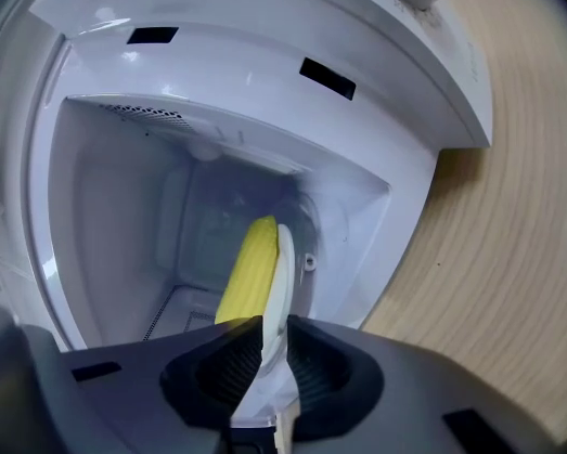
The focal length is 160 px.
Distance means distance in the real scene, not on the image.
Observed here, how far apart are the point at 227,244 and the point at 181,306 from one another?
15.2 centimetres

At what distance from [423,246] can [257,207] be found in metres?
0.255

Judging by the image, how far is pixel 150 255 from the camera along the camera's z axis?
20.0 cm

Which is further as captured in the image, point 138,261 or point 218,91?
point 138,261

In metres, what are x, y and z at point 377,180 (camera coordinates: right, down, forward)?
(0.045, -0.022, 0.072)

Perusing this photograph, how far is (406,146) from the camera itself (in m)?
0.067

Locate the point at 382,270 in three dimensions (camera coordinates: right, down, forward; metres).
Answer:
(0.057, 0.025, 0.086)

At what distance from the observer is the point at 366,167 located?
0.066 meters

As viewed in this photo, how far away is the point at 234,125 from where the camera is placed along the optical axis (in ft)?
0.202

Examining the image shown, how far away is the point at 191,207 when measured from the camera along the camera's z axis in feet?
0.878

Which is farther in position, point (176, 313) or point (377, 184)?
point (176, 313)

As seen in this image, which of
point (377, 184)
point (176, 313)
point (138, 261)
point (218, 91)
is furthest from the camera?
point (176, 313)

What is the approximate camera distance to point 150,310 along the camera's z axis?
19.5 cm

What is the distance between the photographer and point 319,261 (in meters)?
0.129

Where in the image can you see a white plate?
(283, 271)

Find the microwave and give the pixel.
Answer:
(255, 76)

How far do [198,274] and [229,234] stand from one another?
11.4 centimetres

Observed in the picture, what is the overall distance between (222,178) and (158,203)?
0.373 feet

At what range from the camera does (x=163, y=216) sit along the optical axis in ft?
0.698
